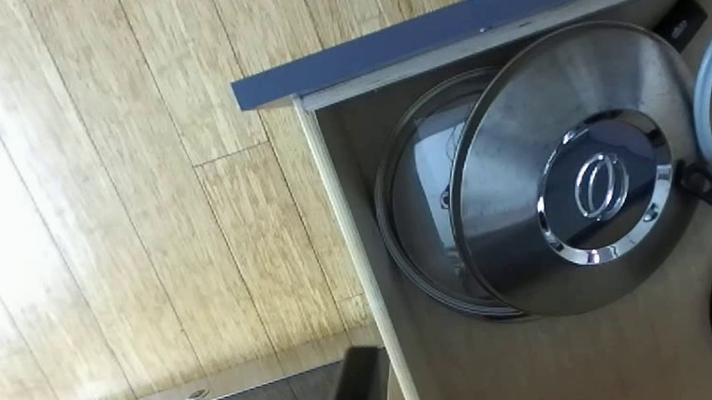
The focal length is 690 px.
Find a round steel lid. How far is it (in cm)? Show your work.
Location: (573, 208)
Endpoints: (455, 168), (676, 168)
Size in the image = 676 − 455 = 221 px
Physical size ≈ 20.5 cm
Distance from the camera = focal length × physical size / size in the image = 690 × 20.5 / 221 = 64.0 cm
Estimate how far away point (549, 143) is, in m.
0.609
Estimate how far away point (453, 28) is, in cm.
43.2
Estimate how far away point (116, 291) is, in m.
1.256
